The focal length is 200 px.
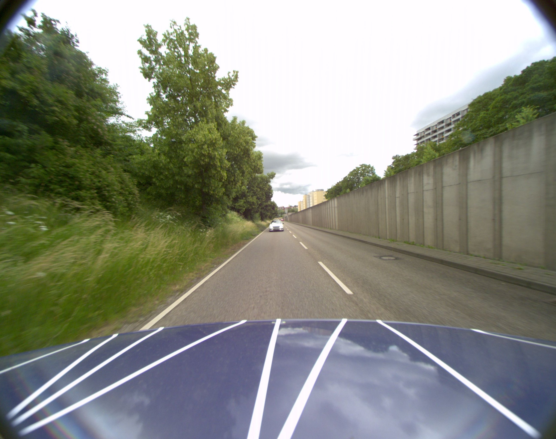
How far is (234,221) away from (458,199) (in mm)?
18429

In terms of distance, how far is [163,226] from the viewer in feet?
28.3

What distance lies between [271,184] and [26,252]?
97.6 feet

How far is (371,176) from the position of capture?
2877 inches

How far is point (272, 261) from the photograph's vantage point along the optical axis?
780 centimetres

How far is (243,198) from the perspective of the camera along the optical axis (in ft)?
96.6

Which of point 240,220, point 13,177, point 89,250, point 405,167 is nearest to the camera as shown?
point 89,250

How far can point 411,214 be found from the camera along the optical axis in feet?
27.8

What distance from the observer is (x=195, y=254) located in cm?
784

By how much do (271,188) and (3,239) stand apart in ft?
98.4

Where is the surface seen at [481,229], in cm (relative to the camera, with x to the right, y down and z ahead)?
(580, 24, 561)

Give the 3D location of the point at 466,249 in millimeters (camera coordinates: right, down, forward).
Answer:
(5845, 877, 6078)

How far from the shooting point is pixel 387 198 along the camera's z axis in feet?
33.8

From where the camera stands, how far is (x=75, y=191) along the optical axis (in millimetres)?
5820

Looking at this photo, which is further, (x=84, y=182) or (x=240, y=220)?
(x=240, y=220)

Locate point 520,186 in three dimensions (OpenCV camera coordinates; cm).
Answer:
(574, -85, 465)

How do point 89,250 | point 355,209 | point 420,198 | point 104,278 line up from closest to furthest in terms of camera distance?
point 104,278 < point 89,250 < point 420,198 < point 355,209

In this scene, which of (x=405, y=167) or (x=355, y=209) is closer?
(x=355, y=209)

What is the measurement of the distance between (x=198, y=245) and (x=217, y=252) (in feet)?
4.35

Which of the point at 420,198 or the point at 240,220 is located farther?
the point at 240,220

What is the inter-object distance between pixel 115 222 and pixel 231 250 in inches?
215

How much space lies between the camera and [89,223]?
5.51 metres

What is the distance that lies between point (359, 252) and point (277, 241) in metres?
6.48
